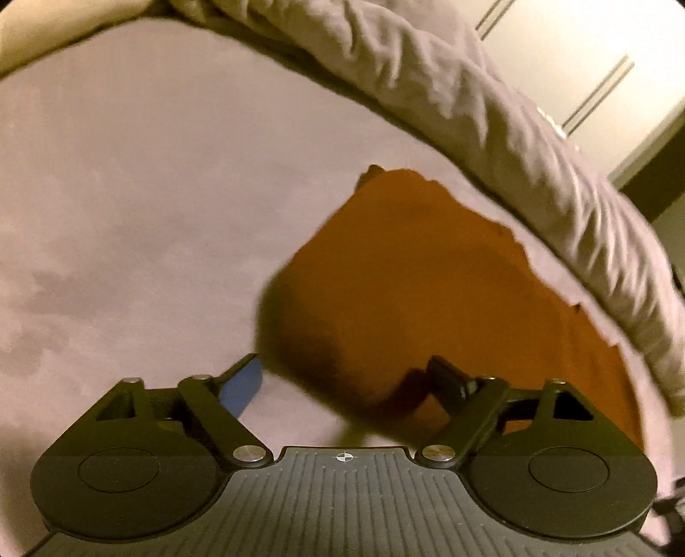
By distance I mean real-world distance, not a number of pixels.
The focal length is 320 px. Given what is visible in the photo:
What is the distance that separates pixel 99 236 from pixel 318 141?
0.723ft

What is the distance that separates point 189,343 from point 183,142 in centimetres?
16.5

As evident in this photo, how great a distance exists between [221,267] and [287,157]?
0.428 feet

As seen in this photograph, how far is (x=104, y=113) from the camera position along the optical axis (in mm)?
189

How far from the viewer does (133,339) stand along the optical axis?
0.129 m

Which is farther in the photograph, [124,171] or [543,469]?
[124,171]

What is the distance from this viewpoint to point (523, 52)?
4.367ft

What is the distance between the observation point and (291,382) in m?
0.159

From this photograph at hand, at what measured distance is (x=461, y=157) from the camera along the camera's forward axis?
0.419 metres

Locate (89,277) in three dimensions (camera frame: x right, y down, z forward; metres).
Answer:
(-0.134, -0.003, 0.131)

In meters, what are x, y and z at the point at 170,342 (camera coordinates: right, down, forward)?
(-0.085, 0.029, 0.139)

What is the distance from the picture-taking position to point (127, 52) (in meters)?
0.248

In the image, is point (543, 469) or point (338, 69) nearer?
point (543, 469)

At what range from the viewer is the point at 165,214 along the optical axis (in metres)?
0.174

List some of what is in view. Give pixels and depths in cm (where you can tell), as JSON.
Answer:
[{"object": "orange garment", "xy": [419, 283]}, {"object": "rumpled lilac duvet", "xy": [492, 116], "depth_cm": 36.5}, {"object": "lilac bed sheet", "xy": [141, 184], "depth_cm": 17.6}]

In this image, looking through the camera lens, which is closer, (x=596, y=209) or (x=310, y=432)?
(x=310, y=432)

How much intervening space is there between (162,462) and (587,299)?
0.570m

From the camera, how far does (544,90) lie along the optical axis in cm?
142.4
